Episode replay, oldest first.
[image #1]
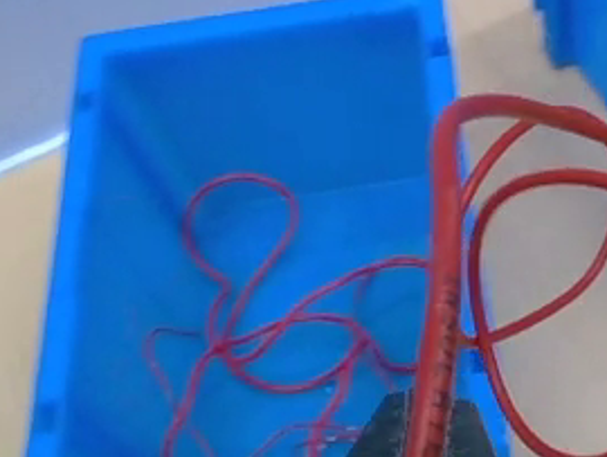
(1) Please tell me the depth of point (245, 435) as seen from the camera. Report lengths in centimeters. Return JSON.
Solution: {"answer_cm": 39.0}
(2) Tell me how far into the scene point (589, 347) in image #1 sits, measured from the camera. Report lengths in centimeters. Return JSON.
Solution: {"answer_cm": 37.4}
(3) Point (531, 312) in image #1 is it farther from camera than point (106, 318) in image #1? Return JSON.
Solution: {"answer": true}
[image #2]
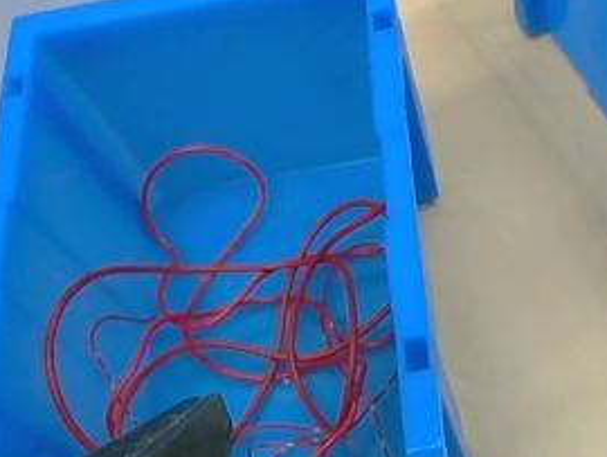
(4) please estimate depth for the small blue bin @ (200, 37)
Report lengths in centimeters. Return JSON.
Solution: {"answer_cm": 36.7}
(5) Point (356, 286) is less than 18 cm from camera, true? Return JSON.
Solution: {"answer": false}
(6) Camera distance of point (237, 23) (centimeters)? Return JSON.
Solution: {"answer_cm": 36.0}
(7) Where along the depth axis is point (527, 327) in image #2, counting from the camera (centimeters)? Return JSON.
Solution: {"answer_cm": 36.5}
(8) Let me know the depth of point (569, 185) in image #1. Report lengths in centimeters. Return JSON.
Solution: {"answer_cm": 42.4}
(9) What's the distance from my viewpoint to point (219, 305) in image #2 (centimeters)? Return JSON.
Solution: {"answer_cm": 40.8}
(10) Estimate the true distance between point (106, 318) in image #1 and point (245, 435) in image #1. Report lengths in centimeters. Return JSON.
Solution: {"answer_cm": 9.0}
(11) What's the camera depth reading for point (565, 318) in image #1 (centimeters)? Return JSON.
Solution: {"answer_cm": 38.5}
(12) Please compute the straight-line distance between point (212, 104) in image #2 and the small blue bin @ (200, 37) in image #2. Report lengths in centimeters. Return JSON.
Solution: {"answer_cm": 3.8}
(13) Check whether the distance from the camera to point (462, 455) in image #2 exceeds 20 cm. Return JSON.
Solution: {"answer": true}
